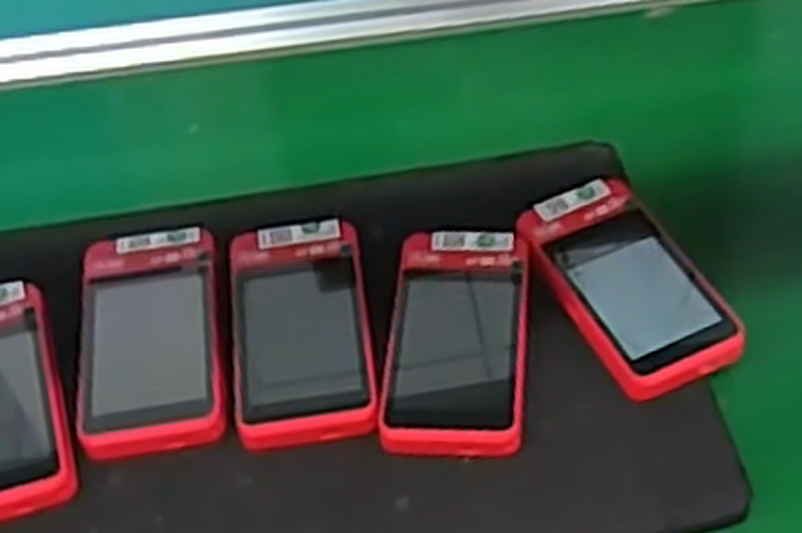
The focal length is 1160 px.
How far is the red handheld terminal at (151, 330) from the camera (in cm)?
54.2
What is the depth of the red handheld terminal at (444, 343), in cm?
54.0
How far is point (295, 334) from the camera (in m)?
0.535
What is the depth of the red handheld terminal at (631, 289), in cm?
56.0
